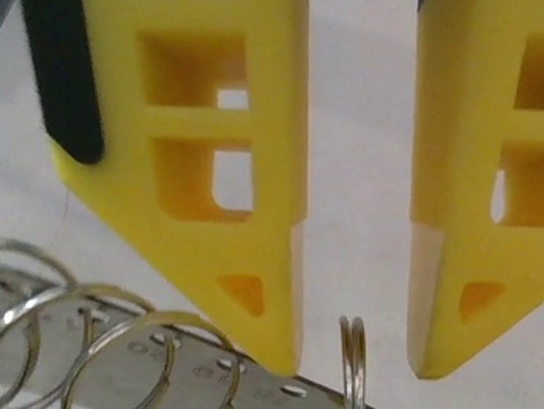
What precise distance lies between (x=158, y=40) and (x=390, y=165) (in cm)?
23.5

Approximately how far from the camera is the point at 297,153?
0.070m

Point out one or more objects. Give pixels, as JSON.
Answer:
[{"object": "perforated metal strip", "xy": [186, 382]}, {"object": "keyring", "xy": [352, 359]}]

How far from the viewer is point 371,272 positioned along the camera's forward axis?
0.252 metres

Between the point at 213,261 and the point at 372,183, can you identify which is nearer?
the point at 213,261

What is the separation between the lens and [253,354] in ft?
0.252

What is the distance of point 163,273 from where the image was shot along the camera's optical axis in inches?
2.86

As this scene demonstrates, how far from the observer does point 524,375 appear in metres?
0.228

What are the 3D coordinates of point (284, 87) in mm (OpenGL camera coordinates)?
(1, 12, -63)

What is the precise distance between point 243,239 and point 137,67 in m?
0.021

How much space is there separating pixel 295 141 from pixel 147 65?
0.055 ft

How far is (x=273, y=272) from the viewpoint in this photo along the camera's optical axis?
0.071 m

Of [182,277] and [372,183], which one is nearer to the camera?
[182,277]

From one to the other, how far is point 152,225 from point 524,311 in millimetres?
44

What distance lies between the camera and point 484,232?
6.6 cm

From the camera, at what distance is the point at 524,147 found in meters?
0.064

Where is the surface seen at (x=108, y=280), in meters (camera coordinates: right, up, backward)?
(-0.061, -0.029, -0.239)

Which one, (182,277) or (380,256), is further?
(380,256)
